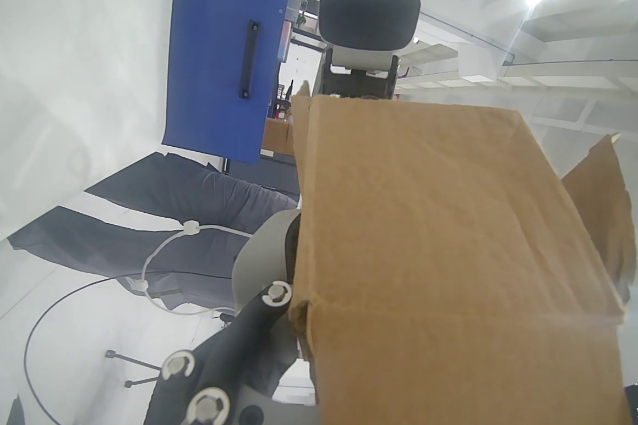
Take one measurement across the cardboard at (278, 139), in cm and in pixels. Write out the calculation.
True size ≈ 8.9 cm
Edge pixels: (277, 152), (282, 119)
Size in pixels = √((282 - 277)² + (152 - 119)²) = 33 px
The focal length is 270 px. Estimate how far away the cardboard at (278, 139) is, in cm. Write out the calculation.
Depth = focal length · true size / size in pixels = 270 · 8.9 / 33 = 72.8 cm
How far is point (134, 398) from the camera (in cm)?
215.4
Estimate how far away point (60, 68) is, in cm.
22.0
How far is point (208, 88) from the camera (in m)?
0.514
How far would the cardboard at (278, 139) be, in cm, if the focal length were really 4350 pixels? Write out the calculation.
Depth = focal length · true size / size in pixels = 4350 · 8.9 / 33 = 1173.2 cm
